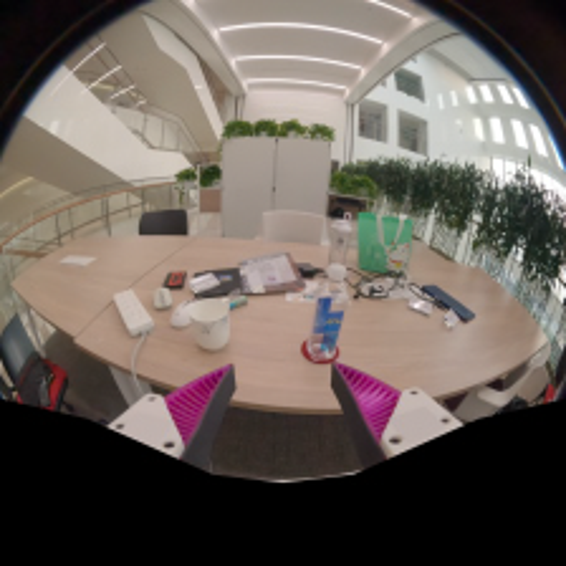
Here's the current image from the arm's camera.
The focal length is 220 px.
<question>How far away does the blue-labelled bottle at 327,319 sit from the point where this was shot?</question>
<answer>41.5 cm</answer>
<question>How far away does the white mug at 210,324 sit from the point where this was shot?</question>
<answer>41.5 cm</answer>
<question>How far away does the green jug at 380,243 sit from the point where this was shot?</question>
<answer>87.9 cm</answer>
<question>How far away does the laptop at 269,274 sit from the point where this was shot?</question>
<answer>81.4 cm</answer>
<question>How far away does the surface at 395,168 sit from the point where this was shot?</question>
<answer>370.0 cm</answer>
<question>How far away does the surface at 286,135 sit from the point where this was shot?</question>
<answer>277.2 cm</answer>
<question>From where this photo was taken, how far away is the surface at 445,266?</question>
<answer>120.9 cm</answer>
<question>Let me know the depth of the surface at 246,453.</question>
<answer>83.3 cm</answer>
